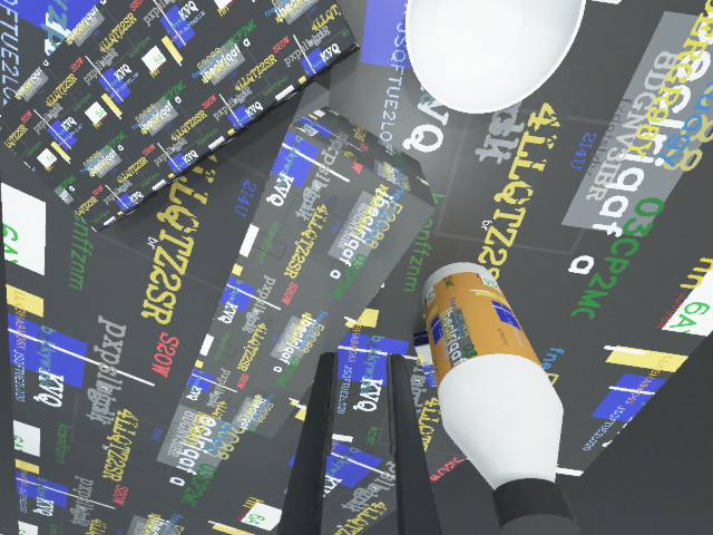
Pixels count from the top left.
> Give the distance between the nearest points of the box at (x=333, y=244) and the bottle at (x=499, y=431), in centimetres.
5.9 centimeters.
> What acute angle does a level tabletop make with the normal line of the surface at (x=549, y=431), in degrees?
28°.
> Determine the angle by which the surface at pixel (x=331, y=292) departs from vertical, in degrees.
90°.
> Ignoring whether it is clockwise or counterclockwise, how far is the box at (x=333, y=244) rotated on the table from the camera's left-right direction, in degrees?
62°.
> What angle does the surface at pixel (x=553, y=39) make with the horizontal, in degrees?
68°.
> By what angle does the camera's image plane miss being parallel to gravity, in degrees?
59°.
